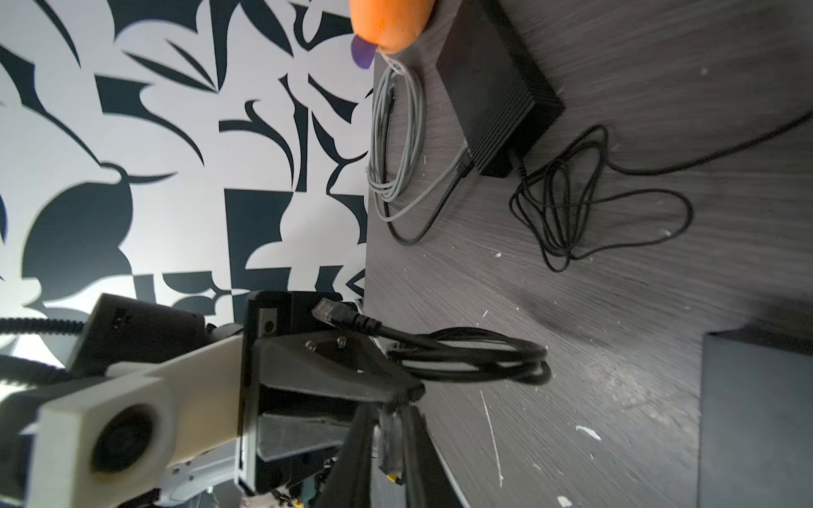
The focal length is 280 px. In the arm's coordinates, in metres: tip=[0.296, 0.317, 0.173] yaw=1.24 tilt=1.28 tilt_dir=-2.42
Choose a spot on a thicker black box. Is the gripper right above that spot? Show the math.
Thicker black box: pixel (496, 88)
Going straight down, the gripper lands at: (671, 363)
Error right in the picture ≈ -0.083 m
Error up in the picture ≈ 0.175 m
Picture right, in the arm's axes = (cos(yaw), sin(yaw)) = (cos(1.24), sin(1.24)) = (0.325, 0.946)
Picture up, in the arm's axes = (-sin(yaw), cos(yaw)) = (-0.946, 0.325)
Move = error right × picture right + error up × picture up = -0.083 × (0.325, 0.946) + 0.175 × (-0.946, 0.325) = (-0.193, -0.022) m
Goal = tip + move = (0.296, 0.317) + (-0.193, -0.022) = (0.103, 0.295) m
Length of the move = √((-0.193)² + (-0.022)²) = 0.194 m
Lined up (within 0.02 m)? 0.194 ≥ 0.02, so no
